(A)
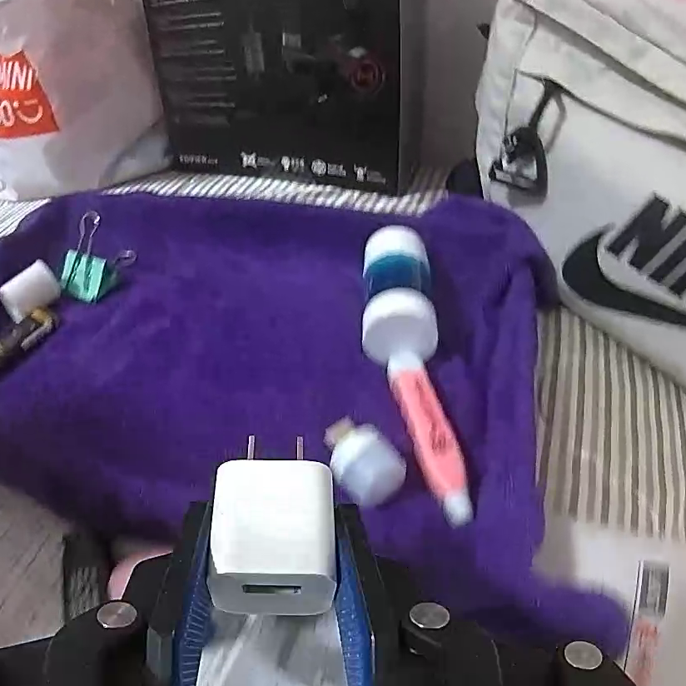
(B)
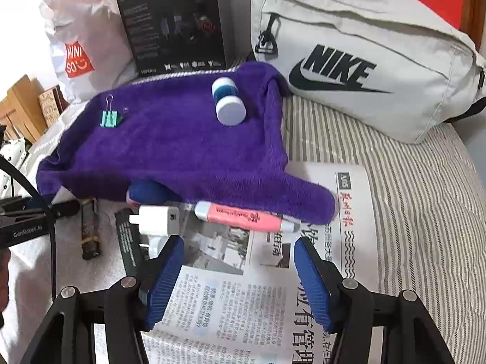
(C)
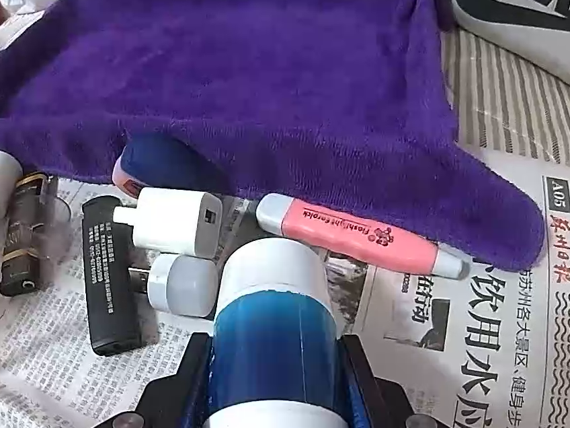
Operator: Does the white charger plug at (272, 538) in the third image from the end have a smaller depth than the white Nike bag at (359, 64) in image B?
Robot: yep
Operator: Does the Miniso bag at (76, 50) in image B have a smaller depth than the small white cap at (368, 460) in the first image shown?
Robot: nope
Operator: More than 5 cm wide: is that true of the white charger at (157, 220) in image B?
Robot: nope
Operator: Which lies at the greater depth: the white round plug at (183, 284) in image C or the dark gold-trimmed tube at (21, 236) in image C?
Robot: the dark gold-trimmed tube
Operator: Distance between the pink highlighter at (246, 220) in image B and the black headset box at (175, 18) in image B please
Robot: 38.3 cm
